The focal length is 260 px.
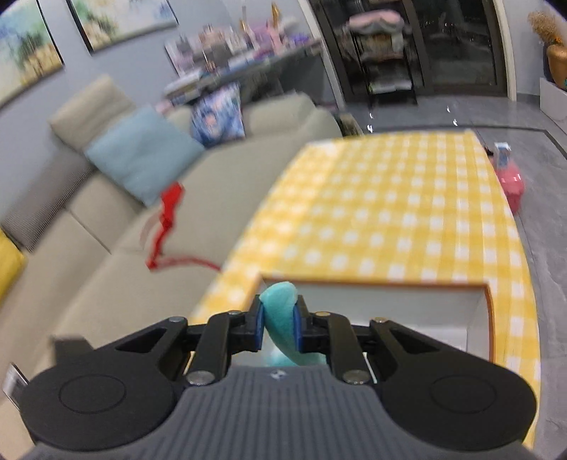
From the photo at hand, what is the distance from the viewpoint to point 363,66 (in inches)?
69.89

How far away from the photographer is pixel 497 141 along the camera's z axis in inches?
44.24

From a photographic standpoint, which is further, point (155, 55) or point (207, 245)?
point (155, 55)

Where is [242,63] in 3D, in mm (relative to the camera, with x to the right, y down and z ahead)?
(-194, -927, 1170)

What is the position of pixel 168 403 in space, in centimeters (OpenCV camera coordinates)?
(-2.4, 3.5, 4.5)

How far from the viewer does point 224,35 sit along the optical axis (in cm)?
149.0

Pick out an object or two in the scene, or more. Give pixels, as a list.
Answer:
- pink basket [510, 184]

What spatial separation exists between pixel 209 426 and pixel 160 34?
2.02 meters

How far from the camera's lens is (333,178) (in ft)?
2.19

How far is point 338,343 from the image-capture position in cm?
7.3

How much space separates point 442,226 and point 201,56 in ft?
5.83

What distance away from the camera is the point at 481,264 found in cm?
34.1

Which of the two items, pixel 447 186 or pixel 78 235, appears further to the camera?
pixel 78 235

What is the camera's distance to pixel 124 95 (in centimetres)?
106.9

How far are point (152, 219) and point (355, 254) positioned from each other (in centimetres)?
71.8

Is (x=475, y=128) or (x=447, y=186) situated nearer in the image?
(x=447, y=186)

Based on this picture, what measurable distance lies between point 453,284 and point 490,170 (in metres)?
0.45

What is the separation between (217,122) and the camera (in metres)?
1.17
